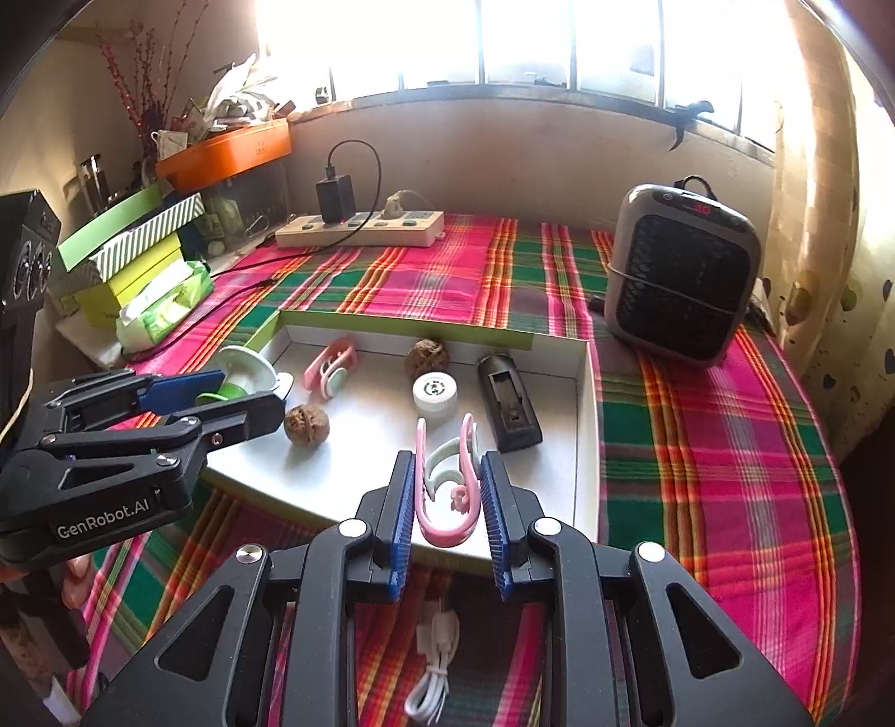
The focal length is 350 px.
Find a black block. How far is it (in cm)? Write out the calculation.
Pixel: (509, 409)
Edges: (487, 407), (527, 395)
Apparent span = √((527 - 487)² + (407 - 395)²) = 42 px
Physical span ≈ 2.4 cm
Distance = focal length × physical span / apparent span = 350 × 2.4 / 42 = 20.0 cm
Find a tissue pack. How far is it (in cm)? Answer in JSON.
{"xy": [162, 305], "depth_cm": 29.6}
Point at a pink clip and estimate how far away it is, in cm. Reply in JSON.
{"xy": [450, 536], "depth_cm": 9.7}
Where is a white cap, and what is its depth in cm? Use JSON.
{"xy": [434, 393], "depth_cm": 20.6}
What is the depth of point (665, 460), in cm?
18.0
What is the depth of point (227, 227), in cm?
47.9
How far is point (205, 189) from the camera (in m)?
0.413
